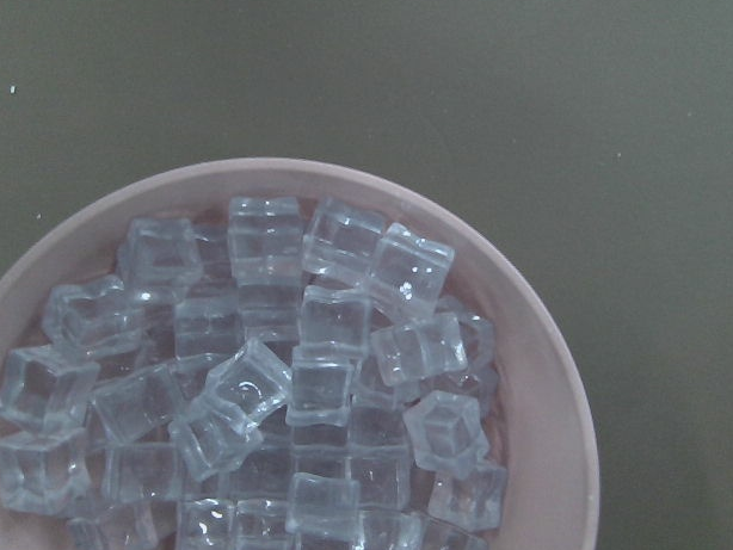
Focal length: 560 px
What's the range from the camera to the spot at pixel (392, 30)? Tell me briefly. Roughly 26.5 cm.
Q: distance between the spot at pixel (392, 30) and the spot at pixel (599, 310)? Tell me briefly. About 16.7 cm.
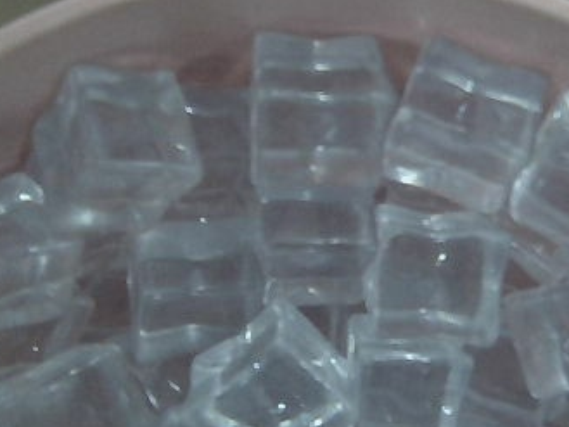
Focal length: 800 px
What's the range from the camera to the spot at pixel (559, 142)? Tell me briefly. Roughly 13.4 cm.
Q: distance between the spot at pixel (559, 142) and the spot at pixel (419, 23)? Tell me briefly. About 3.1 cm.
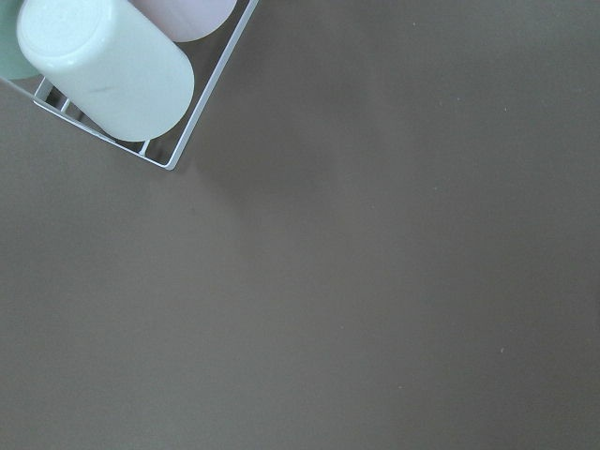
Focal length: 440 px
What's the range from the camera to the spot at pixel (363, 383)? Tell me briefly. Roughly 36.4 cm.
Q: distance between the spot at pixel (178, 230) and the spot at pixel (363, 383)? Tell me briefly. About 20.3 cm.
